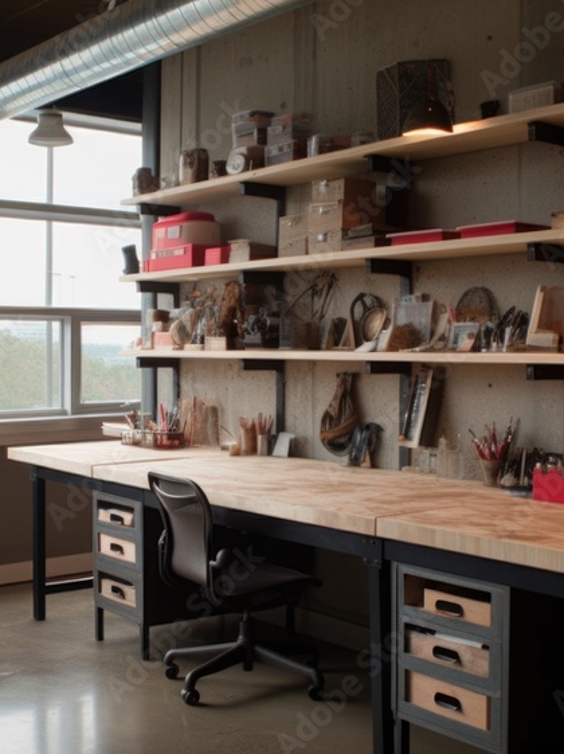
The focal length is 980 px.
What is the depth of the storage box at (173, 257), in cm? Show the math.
Endpoints: (144, 262), (205, 253)
Actual size: about 31.6 cm
Size in pixels = sqrt((205 - 144)^2 + (262 - 253)^2) = 62 px
Distance from the camera = focal length * actual size / size in pixels = 980 * 31.6 / 62 = 499.5 cm
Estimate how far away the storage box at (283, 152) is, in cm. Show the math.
Endpoints: (264, 157), (306, 147)
Actual size: about 19.3 cm
Size in pixels = sqrt((306 - 264)^2 + (157 - 147)^2) = 43 px
Distance from the camera = focal length * actual size / size in pixels = 980 * 19.3 / 43 = 439.9 cm
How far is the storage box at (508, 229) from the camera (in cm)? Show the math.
Endpoints: (458, 235), (546, 225)
Actual size: about 30.6 cm
Size in pixels = sqrt((546 - 458)^2 + (235 - 225)^2) = 89 px
Distance from the camera = focal length * actual size / size in pixels = 980 * 30.6 / 89 = 336.9 cm
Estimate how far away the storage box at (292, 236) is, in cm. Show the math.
Endpoints: (293, 214), (292, 256)
Actual size: about 18.6 cm
Size in pixels = sqrt((293 - 292)^2 + (256 - 214)^2) = 42 px
Distance from the camera = focal length * actual size / size in pixels = 980 * 18.6 / 42 = 434.0 cm
